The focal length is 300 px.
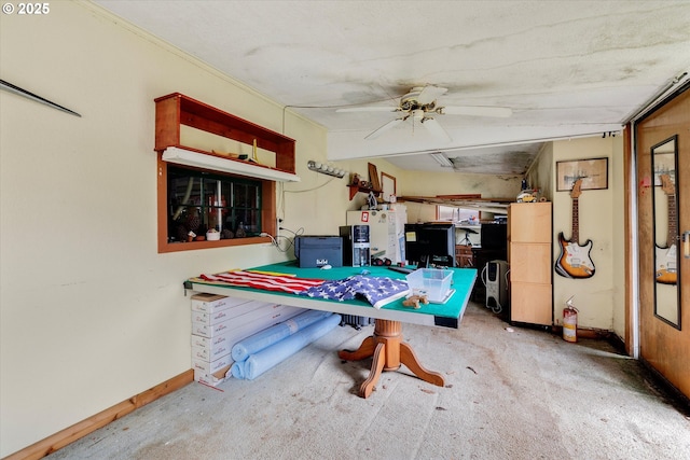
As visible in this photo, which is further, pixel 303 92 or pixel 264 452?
pixel 303 92

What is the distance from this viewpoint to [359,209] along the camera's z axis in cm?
488

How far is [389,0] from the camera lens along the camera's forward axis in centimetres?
154

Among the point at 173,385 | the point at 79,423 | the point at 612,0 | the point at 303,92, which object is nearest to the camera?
the point at 612,0

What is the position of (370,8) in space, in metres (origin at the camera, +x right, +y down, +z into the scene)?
(0.14, -1.18, 1.59)

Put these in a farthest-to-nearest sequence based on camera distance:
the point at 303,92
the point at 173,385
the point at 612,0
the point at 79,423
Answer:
the point at 303,92, the point at 173,385, the point at 79,423, the point at 612,0

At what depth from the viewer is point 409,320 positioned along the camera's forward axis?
5.17ft

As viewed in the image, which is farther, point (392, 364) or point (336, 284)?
point (392, 364)

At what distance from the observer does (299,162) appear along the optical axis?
350 centimetres

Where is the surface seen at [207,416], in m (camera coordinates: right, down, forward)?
(-0.89, 1.21, 1.94)

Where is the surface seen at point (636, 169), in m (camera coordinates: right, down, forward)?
(2.68, -0.55, 2.75)

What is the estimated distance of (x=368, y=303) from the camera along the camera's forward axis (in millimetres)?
1732

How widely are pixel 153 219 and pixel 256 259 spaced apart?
1.05 m

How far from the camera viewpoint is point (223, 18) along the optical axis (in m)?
1.76

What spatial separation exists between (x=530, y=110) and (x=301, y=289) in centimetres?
262

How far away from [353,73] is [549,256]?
3010 millimetres

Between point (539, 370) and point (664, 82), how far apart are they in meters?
2.36

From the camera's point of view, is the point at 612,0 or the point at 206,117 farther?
the point at 206,117

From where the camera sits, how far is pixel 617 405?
6.68 ft

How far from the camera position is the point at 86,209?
1.79 meters

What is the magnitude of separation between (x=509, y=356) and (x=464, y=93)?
2.41 metres

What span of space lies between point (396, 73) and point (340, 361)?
7.99ft

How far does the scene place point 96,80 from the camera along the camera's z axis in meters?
1.83
